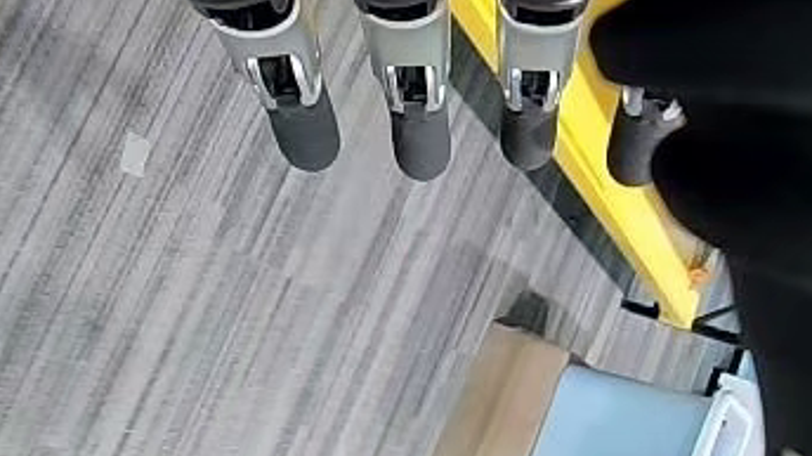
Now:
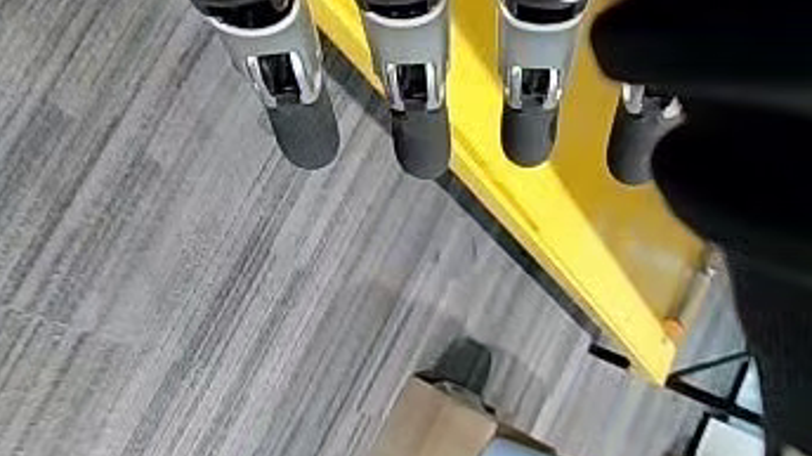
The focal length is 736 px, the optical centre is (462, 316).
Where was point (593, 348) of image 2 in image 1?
[625, 303]
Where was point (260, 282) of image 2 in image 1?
[394, 240]
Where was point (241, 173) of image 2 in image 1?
[386, 153]
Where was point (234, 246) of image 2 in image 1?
[380, 211]
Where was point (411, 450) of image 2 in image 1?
[498, 381]
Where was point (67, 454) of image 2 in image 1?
[277, 372]
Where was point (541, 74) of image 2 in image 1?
on the gripper
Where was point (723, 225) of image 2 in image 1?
on the gripper
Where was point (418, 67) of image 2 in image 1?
on the gripper
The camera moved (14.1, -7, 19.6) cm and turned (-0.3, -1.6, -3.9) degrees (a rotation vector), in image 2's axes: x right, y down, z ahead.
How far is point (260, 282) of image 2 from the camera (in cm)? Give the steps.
Match in image 1: (394, 240)
Lens distortion: small
Corrected for the turn = (394, 240) rotated by (0.3, 1.6, 3.9) degrees = (420, 233)
Shift in x = 420 − 260 = 160 px
Pixels from centre = 420 − 462 = -42 px
Depth = (focal length × move right − pixels from centre × move ahead) ÷ shift = (736 × 14.1 − (-42) × 19.6) ÷ 160 = (10377.6 − (-823.2)) ÷ 160 = 11200.8 ÷ 160 = 70.0 cm
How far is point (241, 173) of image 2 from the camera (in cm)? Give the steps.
Match in image 1: (386, 153)
Lens distortion: small
Corrected for the turn = (386, 153) rotated by (0.3, 1.6, 3.9) degrees = (418, 145)
Shift in x = 418 − 241 = 177 px
Pixels from centre = 418 − 462 = -44 px
Depth = (focal length × move right − pixels from centre × move ahead) ÷ shift = (736 × 14.1 − (-44) × 19.6) ÷ 177 = (10377.6 − (-862.4)) ÷ 177 = 11240 ÷ 177 = 63.5 cm
